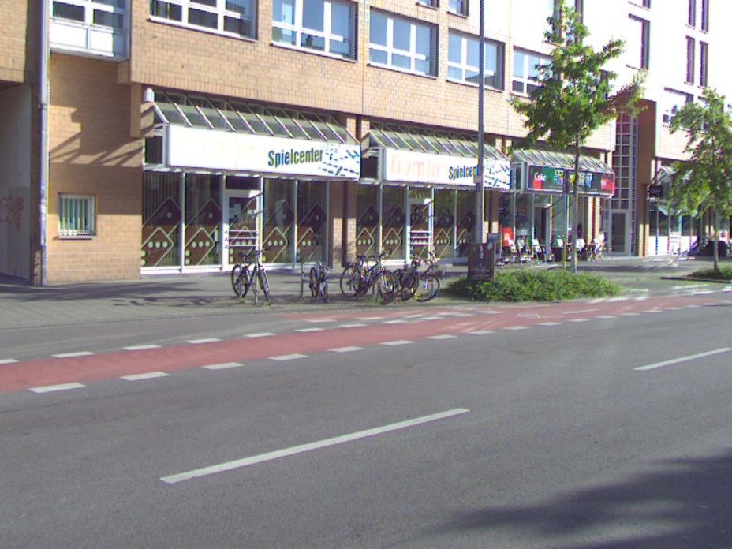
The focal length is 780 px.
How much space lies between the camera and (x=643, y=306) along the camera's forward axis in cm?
1685

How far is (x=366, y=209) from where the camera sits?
25567 mm

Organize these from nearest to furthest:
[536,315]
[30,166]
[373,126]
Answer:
[536,315] < [30,166] < [373,126]

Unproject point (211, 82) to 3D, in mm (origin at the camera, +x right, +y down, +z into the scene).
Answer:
(-4001, -4795, 19793)

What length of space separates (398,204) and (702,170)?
1056 centimetres

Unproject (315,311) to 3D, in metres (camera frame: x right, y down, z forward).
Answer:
(-0.97, 0.66, 14.85)

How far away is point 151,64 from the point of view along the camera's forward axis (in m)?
18.5

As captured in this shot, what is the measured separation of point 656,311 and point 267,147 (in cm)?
1025

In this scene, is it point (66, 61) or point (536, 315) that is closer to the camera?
point (536, 315)

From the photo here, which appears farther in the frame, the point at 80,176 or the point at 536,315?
the point at 80,176

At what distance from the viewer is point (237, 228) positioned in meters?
21.6

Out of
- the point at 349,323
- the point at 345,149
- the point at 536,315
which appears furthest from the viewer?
the point at 345,149

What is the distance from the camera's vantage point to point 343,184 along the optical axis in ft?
80.0

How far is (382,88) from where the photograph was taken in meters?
24.4

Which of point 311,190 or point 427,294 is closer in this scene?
point 427,294

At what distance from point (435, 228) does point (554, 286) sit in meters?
8.96

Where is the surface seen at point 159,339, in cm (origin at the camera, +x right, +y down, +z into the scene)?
(-287, 87, 1072)

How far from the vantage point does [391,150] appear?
24.2 meters

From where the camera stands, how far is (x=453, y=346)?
1050cm

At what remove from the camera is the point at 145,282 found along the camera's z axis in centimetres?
1804

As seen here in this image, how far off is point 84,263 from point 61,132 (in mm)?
3048

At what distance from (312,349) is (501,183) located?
1978 cm

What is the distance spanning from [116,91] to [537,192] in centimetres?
2243
